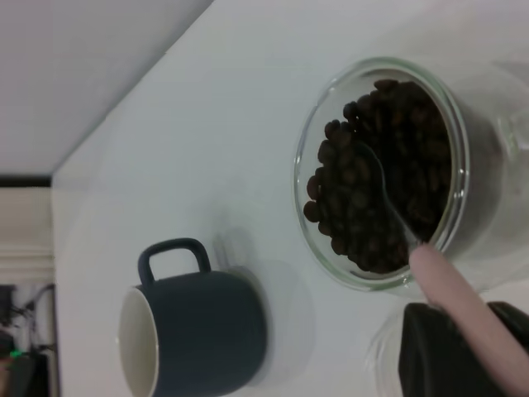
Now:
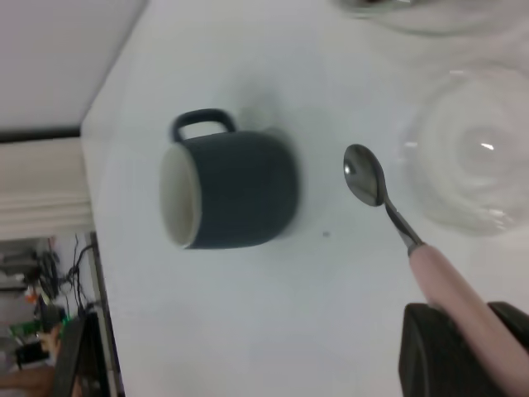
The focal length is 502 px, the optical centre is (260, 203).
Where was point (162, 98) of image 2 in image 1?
[137, 188]
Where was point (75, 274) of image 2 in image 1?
[31, 310]
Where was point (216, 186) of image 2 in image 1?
[175, 347]
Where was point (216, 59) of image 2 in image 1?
[195, 174]
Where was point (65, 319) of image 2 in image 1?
[15, 352]
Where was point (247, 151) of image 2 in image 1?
[214, 302]
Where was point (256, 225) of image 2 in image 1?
[215, 381]
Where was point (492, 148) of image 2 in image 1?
out of view
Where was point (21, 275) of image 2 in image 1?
out of view
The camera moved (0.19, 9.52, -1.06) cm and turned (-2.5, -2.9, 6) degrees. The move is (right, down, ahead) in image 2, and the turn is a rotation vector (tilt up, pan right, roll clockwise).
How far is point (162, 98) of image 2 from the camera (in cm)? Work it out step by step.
Match in image 1: (137, 188)
Lens distortion: small
With the camera's turn undone = (137, 188) rotated by (2.5, 2.9, -6) degrees = (161, 178)
Shift in y = 178 − 98 = 80 px
Pixels from centre = 178 − 203 = -25 px
Depth = (focal length × move down − pixels from centre × move ahead) ÷ shift = (502 × 9.52 − (-25) × (-1.06)) ÷ 80 = (4779.04 − 26.5) ÷ 80 = 4752.54 ÷ 80 = 59.4 cm
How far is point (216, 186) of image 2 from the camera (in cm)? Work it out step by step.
Match in image 1: (175, 347)
Lens distortion: small
With the camera's turn undone = (175, 347) rotated by (2.5, 2.9, -6) degrees = (216, 329)
Shift in y = 329 − 186 = 143 px
Pixels from centre = 329 − 203 = 126 px
Depth = (focal length × move down − pixels from centre × move ahead) ÷ shift = (502 × 9.52 − 126 × (-1.06)) ÷ 143 = (4779.04 − (-133.56)) ÷ 143 = 4912.6 ÷ 143 = 34.4 cm
